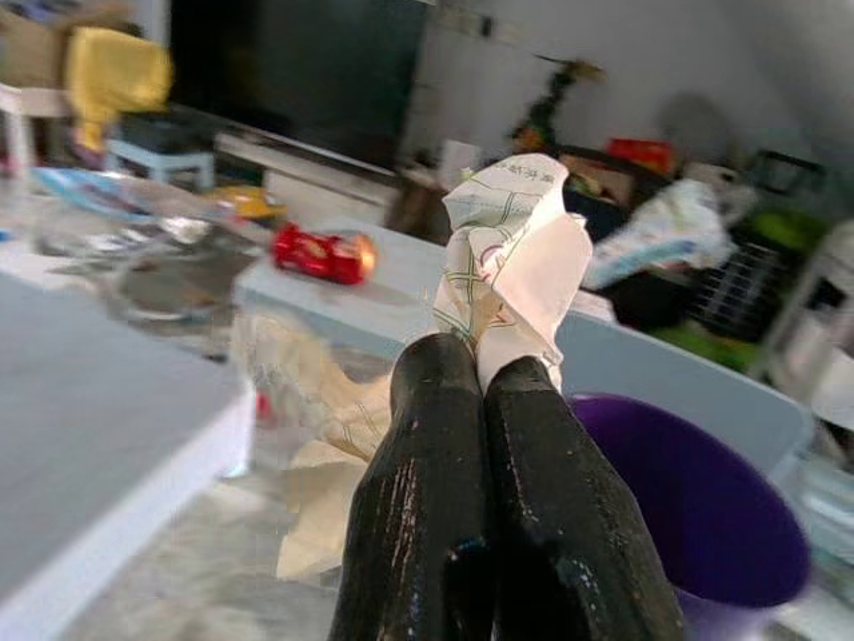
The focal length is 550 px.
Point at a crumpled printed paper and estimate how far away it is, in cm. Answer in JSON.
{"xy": [514, 255], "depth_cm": 10.7}
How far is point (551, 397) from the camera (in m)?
0.078
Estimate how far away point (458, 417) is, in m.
0.068
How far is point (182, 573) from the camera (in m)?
0.963
